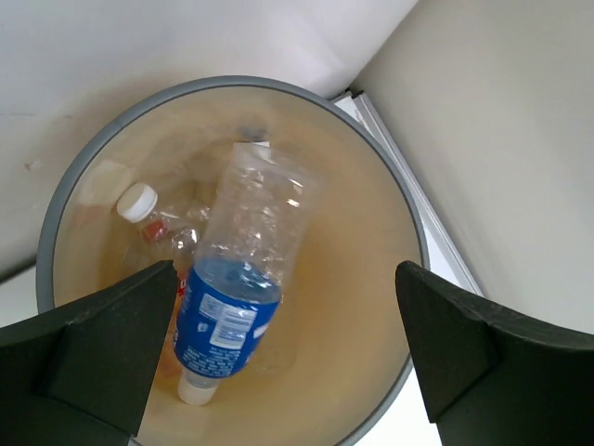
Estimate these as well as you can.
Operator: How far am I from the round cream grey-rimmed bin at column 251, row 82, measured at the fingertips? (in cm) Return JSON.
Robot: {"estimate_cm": 13.6}
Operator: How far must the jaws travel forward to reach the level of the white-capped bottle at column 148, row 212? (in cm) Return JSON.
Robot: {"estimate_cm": 11.7}
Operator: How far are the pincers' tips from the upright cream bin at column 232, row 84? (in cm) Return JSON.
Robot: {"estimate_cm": 13.2}
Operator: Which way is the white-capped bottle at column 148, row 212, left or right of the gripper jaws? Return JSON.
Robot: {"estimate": "left"}
